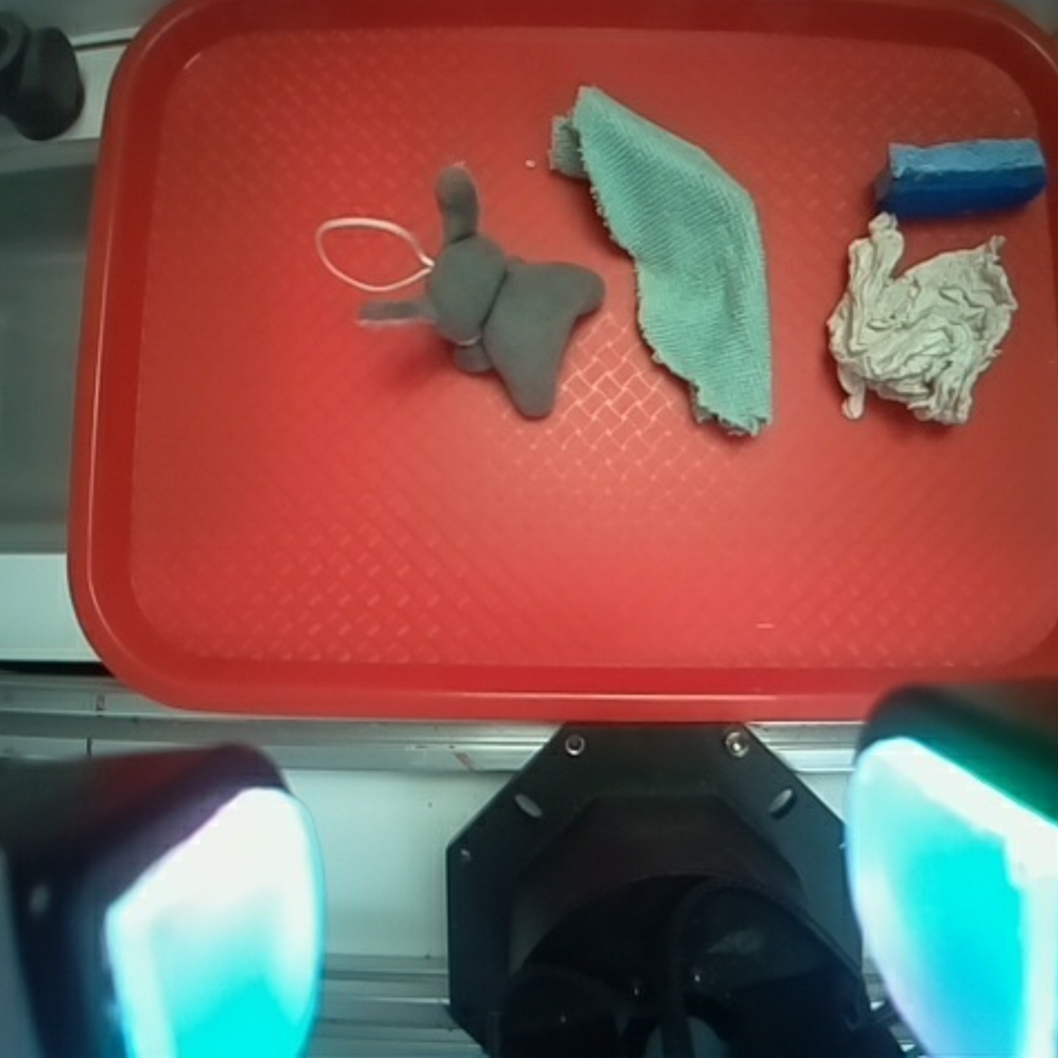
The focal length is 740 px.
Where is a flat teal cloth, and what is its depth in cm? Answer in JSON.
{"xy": [689, 250], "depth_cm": 28.1}
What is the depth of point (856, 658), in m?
0.29
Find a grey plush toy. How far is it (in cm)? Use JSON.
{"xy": [491, 304], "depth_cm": 26.7}
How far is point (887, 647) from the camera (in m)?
0.29
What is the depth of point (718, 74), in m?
0.31
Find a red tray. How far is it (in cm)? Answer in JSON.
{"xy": [315, 591], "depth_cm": 29.4}
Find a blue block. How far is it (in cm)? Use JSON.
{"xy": [963, 174], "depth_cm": 27.7}
